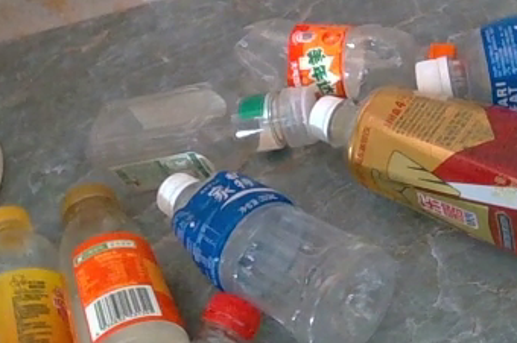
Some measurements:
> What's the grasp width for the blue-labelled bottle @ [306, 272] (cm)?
5.5 cm
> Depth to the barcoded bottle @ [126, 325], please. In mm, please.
303 mm
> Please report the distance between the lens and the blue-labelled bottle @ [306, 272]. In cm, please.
28.7 cm
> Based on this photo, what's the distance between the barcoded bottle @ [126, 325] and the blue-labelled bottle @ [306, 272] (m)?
0.098 m
